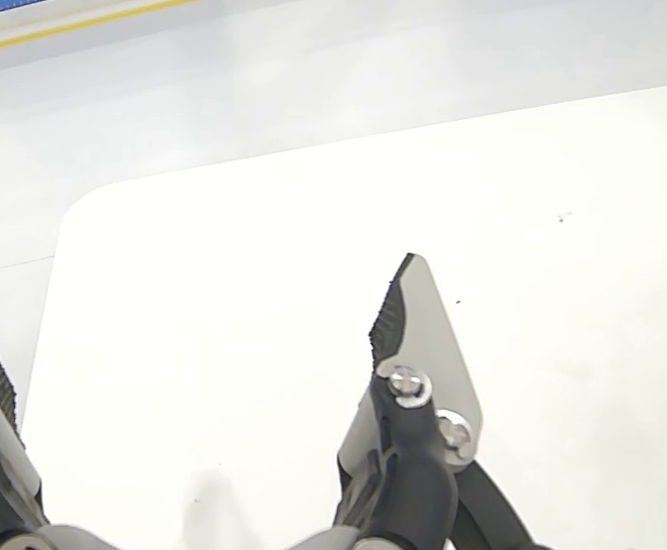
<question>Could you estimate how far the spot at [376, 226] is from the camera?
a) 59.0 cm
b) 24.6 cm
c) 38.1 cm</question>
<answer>c</answer>
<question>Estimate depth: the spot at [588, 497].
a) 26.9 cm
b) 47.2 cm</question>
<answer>a</answer>
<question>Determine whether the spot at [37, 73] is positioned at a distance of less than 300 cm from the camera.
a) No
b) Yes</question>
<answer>b</answer>
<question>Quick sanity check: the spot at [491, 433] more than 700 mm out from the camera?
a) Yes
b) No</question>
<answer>b</answer>
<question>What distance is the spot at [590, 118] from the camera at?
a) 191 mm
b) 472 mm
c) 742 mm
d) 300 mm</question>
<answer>b</answer>
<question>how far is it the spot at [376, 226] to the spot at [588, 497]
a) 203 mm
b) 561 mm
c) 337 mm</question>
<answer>a</answer>
